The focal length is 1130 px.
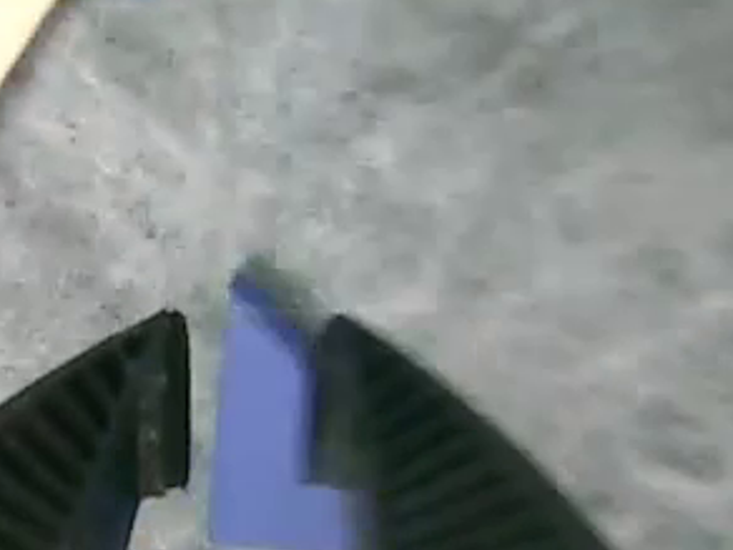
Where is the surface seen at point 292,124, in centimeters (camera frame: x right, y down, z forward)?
(-1.0, -2.1, 15.3)

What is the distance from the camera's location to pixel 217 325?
6.82 inches

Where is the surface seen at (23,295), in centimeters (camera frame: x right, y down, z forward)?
(-5.2, 0.3, 16.9)

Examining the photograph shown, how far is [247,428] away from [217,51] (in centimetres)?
5.8

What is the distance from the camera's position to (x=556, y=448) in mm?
189

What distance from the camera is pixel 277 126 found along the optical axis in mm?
154

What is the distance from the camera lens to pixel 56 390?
109mm

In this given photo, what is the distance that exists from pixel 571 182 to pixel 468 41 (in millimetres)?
27

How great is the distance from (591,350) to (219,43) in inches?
2.93

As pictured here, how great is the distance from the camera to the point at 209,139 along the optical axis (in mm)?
154

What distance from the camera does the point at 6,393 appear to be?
18.0cm

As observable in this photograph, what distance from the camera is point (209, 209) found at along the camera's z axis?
161 millimetres

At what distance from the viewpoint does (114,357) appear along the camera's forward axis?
115 millimetres

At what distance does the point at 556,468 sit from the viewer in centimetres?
19.1

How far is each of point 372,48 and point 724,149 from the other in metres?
0.050

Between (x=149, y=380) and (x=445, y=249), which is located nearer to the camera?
(x=149, y=380)

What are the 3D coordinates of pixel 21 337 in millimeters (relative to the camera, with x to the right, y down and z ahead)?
(-53, 10, 173)

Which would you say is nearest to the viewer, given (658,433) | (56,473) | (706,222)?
(56,473)

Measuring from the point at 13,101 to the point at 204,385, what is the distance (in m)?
0.056

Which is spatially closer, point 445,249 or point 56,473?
point 56,473

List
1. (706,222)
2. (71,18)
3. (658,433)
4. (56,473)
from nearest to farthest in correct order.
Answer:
(56,473) < (71,18) < (706,222) < (658,433)

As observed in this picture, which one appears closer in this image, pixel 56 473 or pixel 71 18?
pixel 56 473

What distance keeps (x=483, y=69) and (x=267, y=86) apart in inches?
1.13
